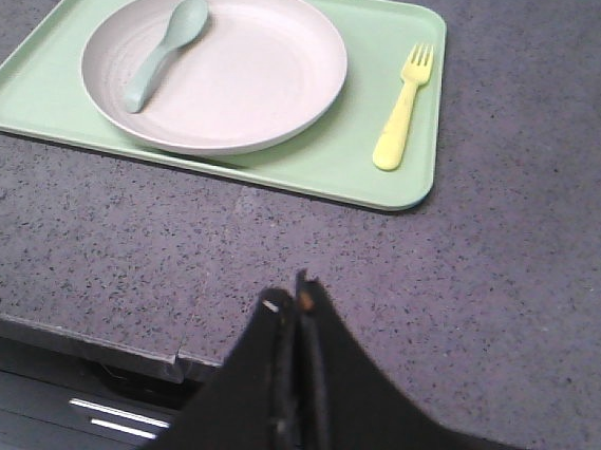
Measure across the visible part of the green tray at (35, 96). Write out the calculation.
Actual size: about 37.8 cm
Edge pixels: (29, 33), (438, 115)
Size in pixels = sqrt((438 - 29)^2 + (115 - 33)^2) = 417 px
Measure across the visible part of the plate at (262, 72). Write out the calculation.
Actual size: about 22.0 cm
Edge pixels: (81, 68), (345, 68)
Size in pixels = 345 - 81 = 264 px
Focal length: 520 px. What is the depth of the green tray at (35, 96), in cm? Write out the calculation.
Depth = focal length * actual size / size in pixels = 520 * 37.8 / 417 = 47.1 cm
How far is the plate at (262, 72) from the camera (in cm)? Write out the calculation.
Depth = focal length * actual size / size in pixels = 520 * 22.0 / 264 = 43.3 cm
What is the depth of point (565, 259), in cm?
36.5
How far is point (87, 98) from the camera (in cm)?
44.8
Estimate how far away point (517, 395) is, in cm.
30.6
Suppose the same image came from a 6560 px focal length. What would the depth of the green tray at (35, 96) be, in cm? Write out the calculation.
Depth = focal length * actual size / size in pixels = 6560 * 37.8 / 417 = 594.6 cm
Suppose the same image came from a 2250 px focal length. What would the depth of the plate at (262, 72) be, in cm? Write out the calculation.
Depth = focal length * actual size / size in pixels = 2250 * 22.0 / 264 = 187.5 cm
